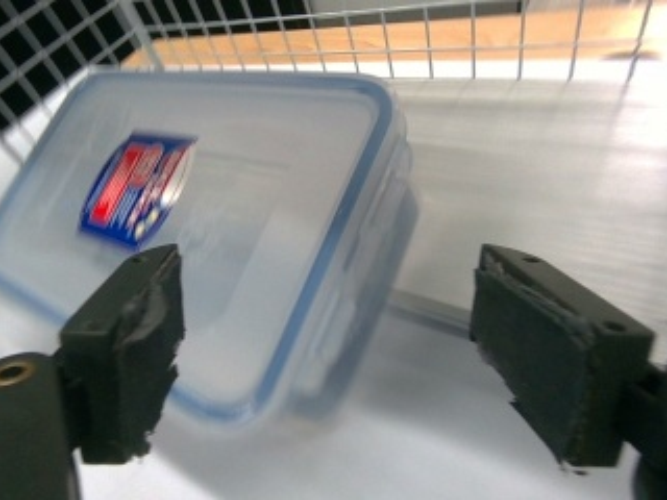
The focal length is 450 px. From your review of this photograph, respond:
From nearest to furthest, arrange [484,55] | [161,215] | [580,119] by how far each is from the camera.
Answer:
[161,215] < [580,119] < [484,55]

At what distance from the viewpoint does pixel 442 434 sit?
17.2 cm

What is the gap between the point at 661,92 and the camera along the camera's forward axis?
0.770ft

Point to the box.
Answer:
(265,209)

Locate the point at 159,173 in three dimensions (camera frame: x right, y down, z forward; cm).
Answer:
(-7.0, -3.1, 17.6)

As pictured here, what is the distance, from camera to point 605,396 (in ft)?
0.237

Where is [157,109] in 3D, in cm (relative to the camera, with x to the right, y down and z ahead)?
(-7.8, -6.2, 19.3)

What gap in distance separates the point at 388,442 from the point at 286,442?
4.1cm

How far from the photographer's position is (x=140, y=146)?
186 millimetres

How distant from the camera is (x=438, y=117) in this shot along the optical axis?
26.9 centimetres

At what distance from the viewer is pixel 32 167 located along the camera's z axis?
211mm

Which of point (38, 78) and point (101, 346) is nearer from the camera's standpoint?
point (101, 346)

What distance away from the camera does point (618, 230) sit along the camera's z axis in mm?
193

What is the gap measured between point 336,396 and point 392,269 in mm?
62

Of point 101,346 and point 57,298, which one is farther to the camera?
point 57,298

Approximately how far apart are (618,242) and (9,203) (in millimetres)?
274

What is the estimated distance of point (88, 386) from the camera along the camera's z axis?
6.4 centimetres

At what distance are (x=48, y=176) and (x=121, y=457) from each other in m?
0.183
